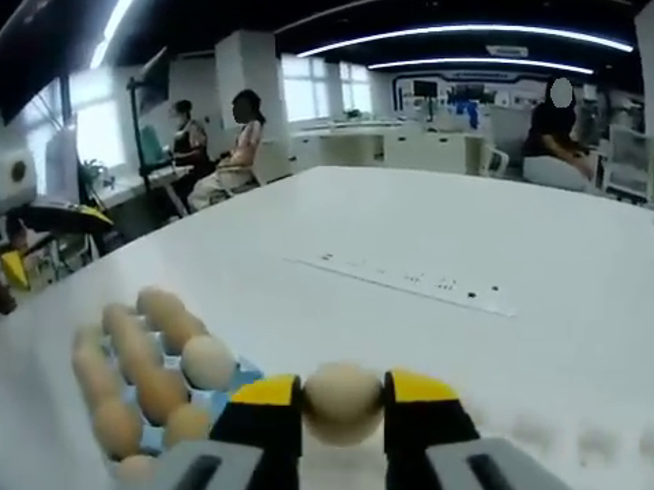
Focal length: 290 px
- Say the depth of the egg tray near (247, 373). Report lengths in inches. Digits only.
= 7.4
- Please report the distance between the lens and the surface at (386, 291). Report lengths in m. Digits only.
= 0.311
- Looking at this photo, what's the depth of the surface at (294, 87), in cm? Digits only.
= 480.9
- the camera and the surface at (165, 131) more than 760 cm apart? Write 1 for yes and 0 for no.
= 0
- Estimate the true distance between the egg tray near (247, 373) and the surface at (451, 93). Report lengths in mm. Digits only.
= 6027
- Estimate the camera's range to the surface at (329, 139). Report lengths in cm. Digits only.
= 308.1
